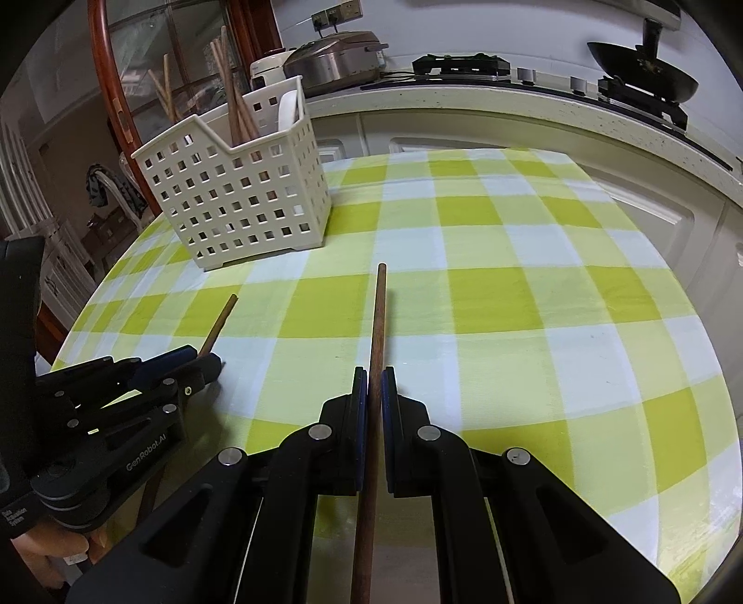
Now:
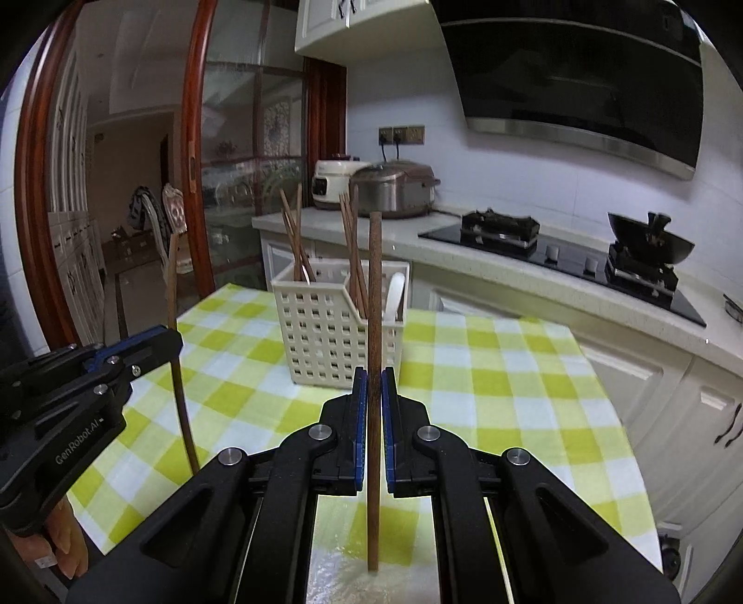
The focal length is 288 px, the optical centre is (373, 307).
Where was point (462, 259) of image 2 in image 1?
[414, 91]
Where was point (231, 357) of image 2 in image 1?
[154, 271]
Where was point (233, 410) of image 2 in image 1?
[143, 325]
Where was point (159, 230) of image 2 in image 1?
[121, 196]
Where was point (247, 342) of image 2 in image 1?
[170, 250]
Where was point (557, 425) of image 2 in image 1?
[581, 261]
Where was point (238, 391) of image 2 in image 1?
[152, 302]
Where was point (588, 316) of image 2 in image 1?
[588, 138]
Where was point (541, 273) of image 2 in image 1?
[515, 91]
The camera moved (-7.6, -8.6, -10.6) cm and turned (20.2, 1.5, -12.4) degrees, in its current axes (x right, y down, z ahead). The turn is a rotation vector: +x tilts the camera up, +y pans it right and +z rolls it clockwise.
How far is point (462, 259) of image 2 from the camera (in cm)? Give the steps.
Match in image 1: (414, 91)
Lens distortion: too large to triangulate
Depth ≈ 59.9 cm
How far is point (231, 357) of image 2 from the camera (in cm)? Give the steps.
Match in image 1: (154, 271)
Lens distortion: too large to triangulate
Depth ≈ 41.6 cm
